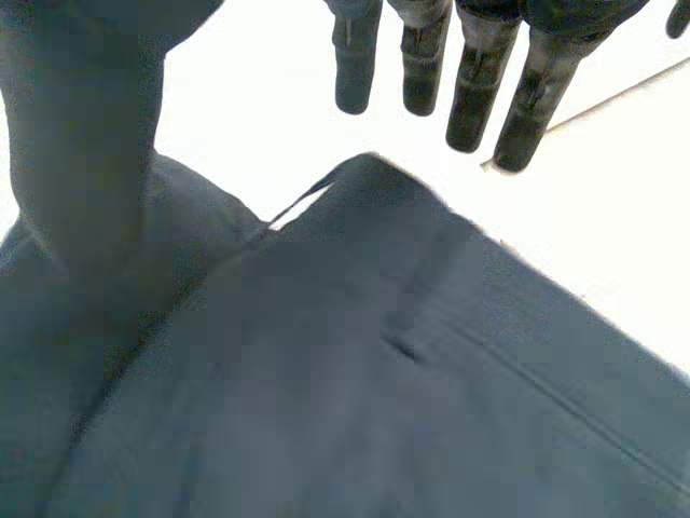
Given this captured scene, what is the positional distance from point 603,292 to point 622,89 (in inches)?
15.68

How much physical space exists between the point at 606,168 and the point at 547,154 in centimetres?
11.8

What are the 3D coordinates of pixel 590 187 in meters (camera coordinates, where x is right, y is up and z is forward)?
(0.431, 0.118, 0.730)

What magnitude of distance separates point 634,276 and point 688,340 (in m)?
0.110

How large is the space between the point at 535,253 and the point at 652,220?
6.92 inches

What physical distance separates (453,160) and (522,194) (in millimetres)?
172

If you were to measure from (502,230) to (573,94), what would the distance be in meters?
0.277

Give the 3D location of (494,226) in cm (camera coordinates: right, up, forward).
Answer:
(29.4, 5.6, 81.5)

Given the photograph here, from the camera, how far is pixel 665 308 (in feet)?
1.908

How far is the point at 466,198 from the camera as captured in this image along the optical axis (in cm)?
72.7

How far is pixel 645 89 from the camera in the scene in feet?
2.433

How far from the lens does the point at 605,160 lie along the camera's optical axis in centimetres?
73.2

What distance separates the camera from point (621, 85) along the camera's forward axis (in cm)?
76.0

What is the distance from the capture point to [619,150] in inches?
28.51

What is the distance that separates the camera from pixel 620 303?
0.620 metres

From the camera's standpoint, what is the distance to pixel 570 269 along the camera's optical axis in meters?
0.690

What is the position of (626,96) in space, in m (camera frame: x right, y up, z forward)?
(0.515, 0.287, 0.758)

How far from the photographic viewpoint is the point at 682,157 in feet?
2.139
